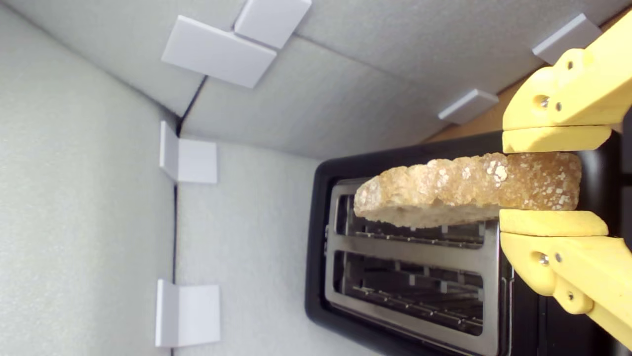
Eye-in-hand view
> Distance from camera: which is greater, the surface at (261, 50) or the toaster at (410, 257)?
surface at (261, 50)
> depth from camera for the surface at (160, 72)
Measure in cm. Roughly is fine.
49
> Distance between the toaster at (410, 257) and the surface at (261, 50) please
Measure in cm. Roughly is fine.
31
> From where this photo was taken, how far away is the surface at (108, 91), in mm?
466
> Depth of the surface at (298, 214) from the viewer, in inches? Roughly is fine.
25
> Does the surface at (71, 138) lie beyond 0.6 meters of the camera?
Nope.
